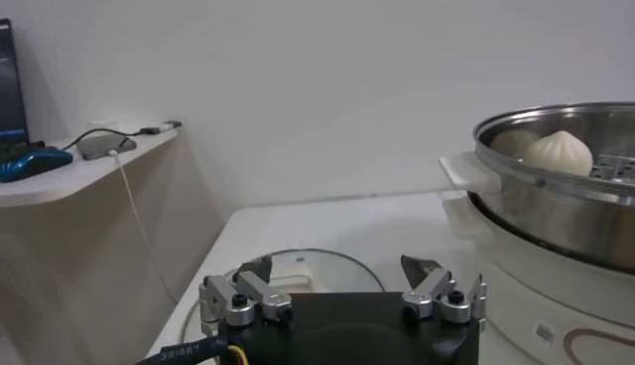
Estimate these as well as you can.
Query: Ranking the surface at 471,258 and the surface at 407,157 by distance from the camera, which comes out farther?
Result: the surface at 407,157
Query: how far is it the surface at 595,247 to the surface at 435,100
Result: 0.471 metres
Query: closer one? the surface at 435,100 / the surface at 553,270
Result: the surface at 553,270
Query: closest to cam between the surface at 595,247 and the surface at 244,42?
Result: the surface at 595,247
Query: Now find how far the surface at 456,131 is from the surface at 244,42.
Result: 0.474 metres
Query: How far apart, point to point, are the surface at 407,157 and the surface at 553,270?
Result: 0.452 metres
